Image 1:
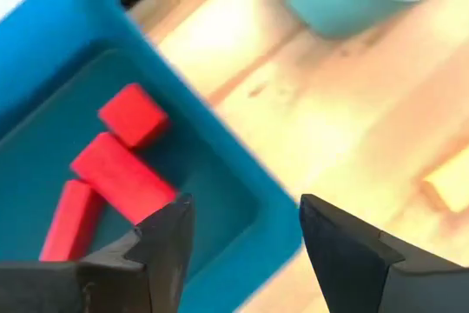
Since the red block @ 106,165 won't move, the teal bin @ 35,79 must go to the right in the image to meet it.
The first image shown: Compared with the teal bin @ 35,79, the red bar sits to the right in the photo.
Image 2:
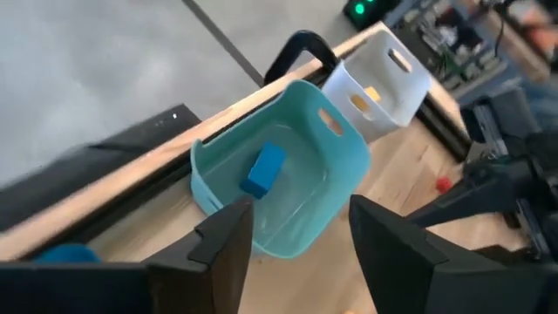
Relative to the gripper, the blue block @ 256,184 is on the left.
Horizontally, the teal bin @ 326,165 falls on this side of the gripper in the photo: right
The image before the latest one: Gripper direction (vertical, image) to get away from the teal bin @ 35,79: down.
